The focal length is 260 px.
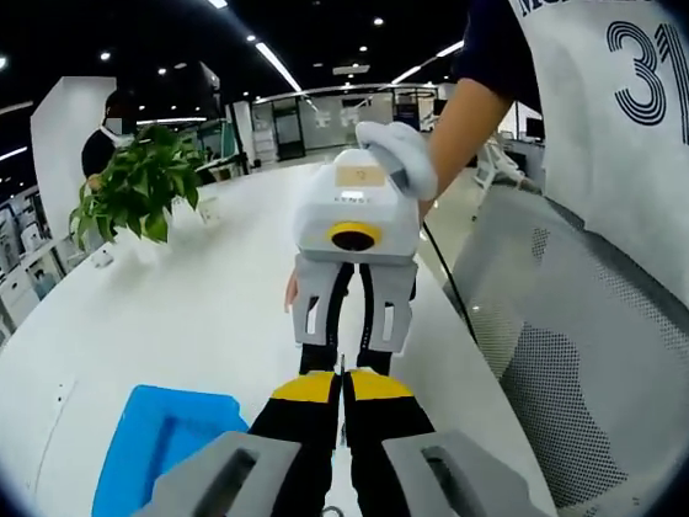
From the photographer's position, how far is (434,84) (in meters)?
5.035

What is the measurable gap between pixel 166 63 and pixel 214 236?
3734mm

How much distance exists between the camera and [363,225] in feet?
0.442

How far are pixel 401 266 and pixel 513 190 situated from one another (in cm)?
20.5

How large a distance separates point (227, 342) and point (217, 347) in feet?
0.050

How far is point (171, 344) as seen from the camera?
0.964 ft

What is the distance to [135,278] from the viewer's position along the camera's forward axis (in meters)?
0.474

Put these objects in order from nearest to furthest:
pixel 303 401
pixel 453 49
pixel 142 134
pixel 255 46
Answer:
1. pixel 303 401
2. pixel 142 134
3. pixel 255 46
4. pixel 453 49

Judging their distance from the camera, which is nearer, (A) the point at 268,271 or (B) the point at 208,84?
(A) the point at 268,271

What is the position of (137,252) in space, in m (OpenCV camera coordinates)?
(-0.648, -0.016, 0.624)

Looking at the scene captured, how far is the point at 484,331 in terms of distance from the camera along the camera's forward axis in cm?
28.7

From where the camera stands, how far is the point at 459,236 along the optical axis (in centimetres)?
219.1

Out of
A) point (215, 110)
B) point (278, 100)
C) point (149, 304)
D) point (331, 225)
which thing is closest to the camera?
point (331, 225)

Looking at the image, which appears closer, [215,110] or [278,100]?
[215,110]

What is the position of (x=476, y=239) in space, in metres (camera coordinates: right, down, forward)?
(0.177, -0.025, 0.315)

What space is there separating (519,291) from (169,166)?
26.74 inches

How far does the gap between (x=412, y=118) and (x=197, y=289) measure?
6266 millimetres

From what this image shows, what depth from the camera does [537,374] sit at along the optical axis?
0.200 meters

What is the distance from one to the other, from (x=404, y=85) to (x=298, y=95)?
2.501 m

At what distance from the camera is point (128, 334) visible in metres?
0.305

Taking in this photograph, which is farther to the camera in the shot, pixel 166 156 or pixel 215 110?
pixel 215 110

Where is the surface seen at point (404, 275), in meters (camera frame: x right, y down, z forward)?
(0.042, 0.012, 0.179)

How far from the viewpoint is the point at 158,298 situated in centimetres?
39.7
